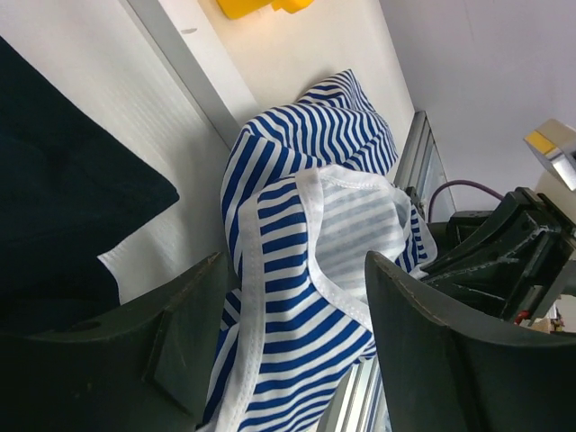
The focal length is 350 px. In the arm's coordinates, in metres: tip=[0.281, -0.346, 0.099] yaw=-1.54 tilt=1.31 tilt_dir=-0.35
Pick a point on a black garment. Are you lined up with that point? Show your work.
Black garment: at (76, 193)
Spot straight below the gripper: (252, 265)
Offset right in the image ≈ -0.068 m
Offset up in the image ≈ 0.023 m
Image right, in the arm's axes = (cos(yaw), sin(yaw)) = (cos(-1.54), sin(-1.54)) = (0.031, -1.000)
Image up, in the arm's axes = (-sin(yaw), cos(yaw)) = (1.000, 0.031)
Move = offset right × image right + offset up × image up = -0.068 × (0.031, -1.000) + 0.023 × (1.000, 0.031) = (0.021, 0.069) m
Goal = tip + move = (0.281, -0.346) + (0.021, 0.069) = (0.302, -0.277) m
Length of the move = √(0.021² + 0.069²) = 0.072 m
Lined up (within 0.02 m)? 0.072 ≥ 0.02, so no
